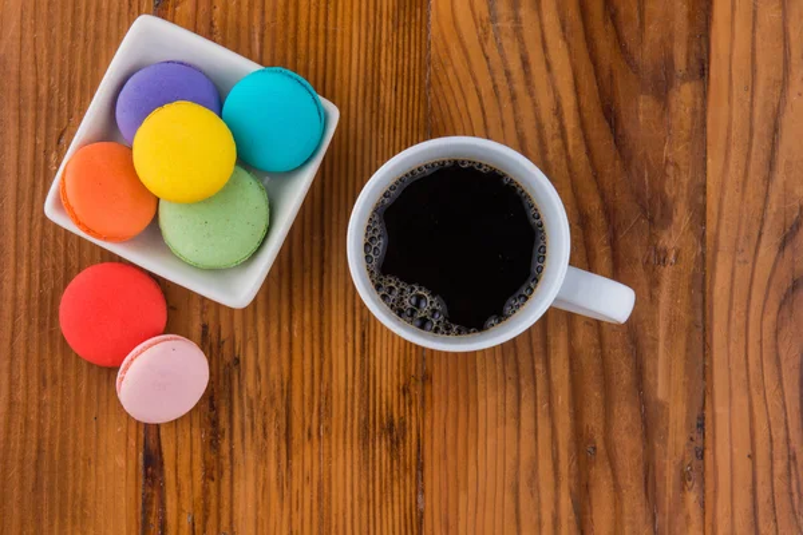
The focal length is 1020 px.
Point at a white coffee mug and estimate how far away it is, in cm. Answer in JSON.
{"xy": [557, 253], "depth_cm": 40.0}
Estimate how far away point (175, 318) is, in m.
0.456
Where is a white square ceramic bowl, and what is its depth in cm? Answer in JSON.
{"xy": [151, 242], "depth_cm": 43.5}
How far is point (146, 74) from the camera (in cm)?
42.3
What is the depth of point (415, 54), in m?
0.455
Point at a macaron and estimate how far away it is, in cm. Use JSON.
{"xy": [218, 224], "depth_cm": 42.2}
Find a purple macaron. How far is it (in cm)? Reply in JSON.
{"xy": [162, 92], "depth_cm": 42.1}
